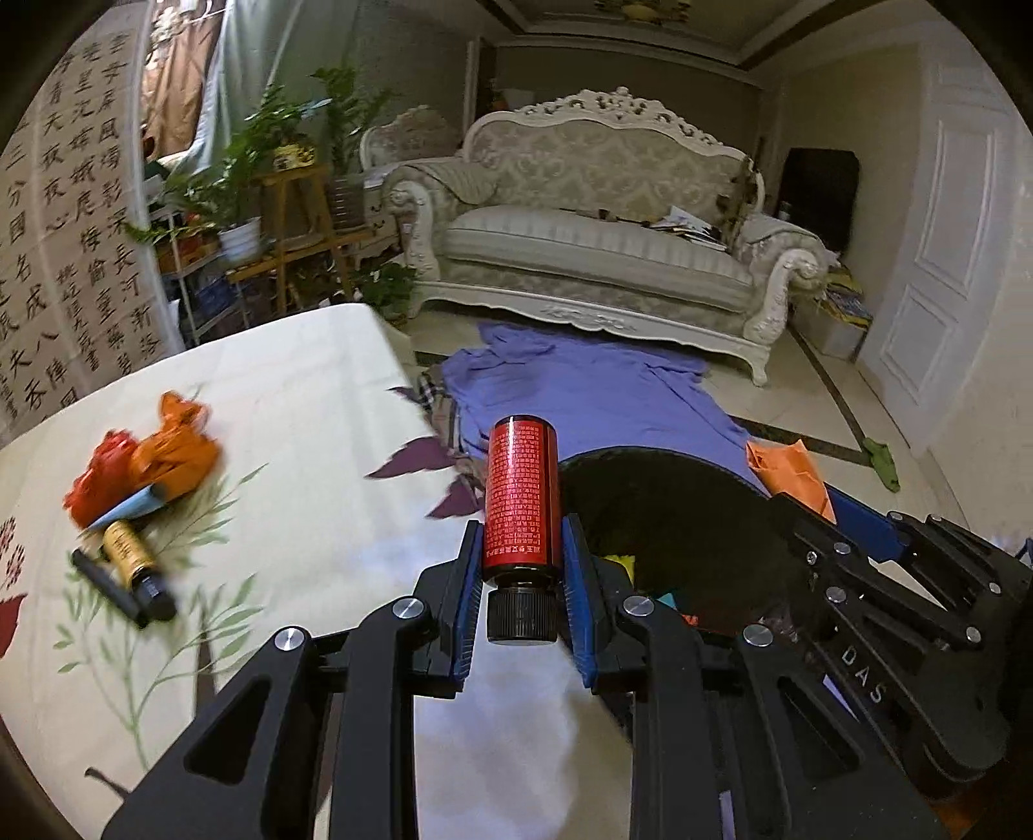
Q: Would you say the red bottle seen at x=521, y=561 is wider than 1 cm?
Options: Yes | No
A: Yes
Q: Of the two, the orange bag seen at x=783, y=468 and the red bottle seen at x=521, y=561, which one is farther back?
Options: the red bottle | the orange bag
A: the orange bag
